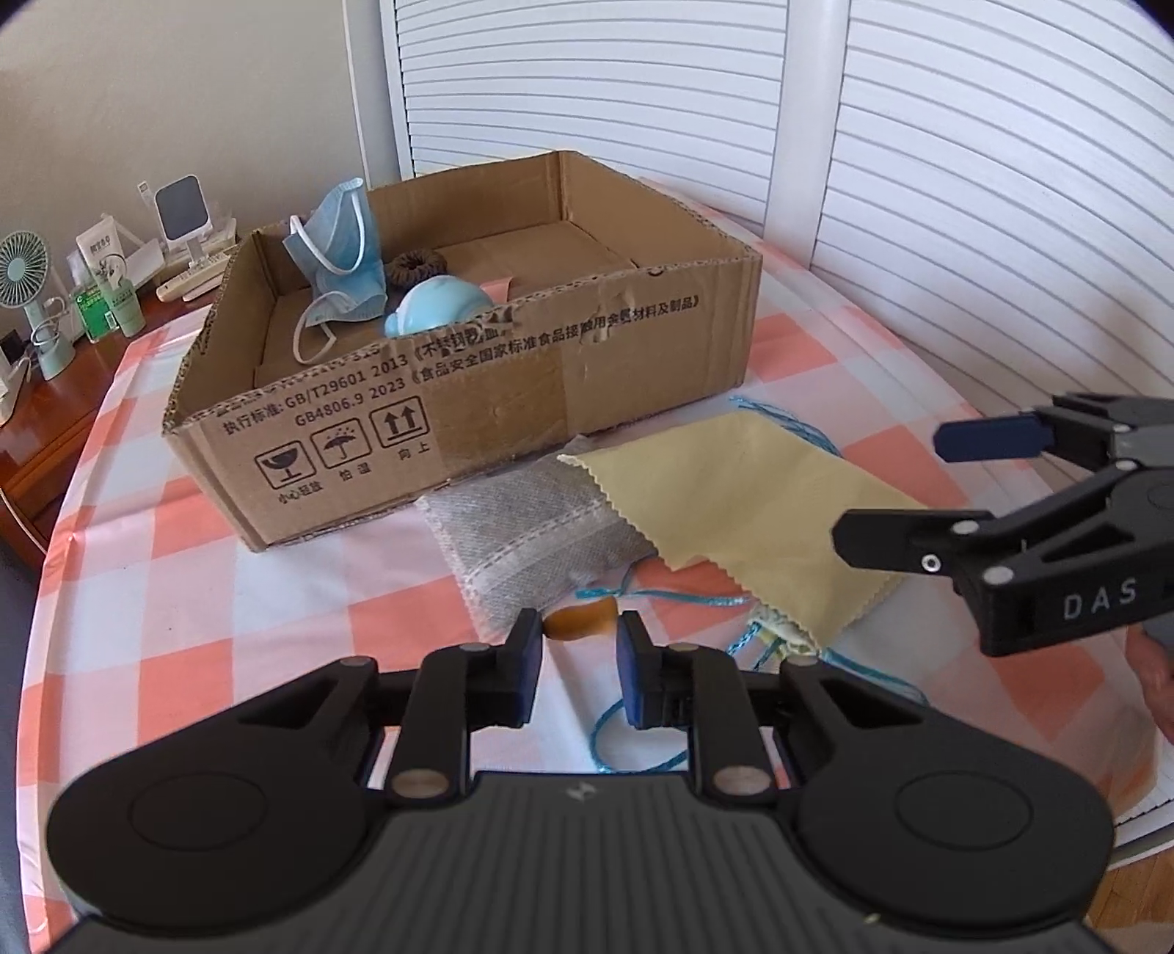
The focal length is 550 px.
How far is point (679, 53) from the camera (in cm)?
39.5
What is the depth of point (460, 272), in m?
0.345
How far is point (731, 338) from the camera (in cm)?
23.5
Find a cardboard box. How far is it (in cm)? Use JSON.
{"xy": [625, 316], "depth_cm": 20.3}
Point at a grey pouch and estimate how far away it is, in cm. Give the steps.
Location: (527, 534)
Edge pixels: (452, 569), (604, 496)
Span in pixels = sqrt((604 - 452)^2 + (569 - 496)^2) = 169 px
Real span ≈ 6.3 cm
Depth = focal length * real span / span in pixels = 550 * 6.3 / 169 = 20.5 cm
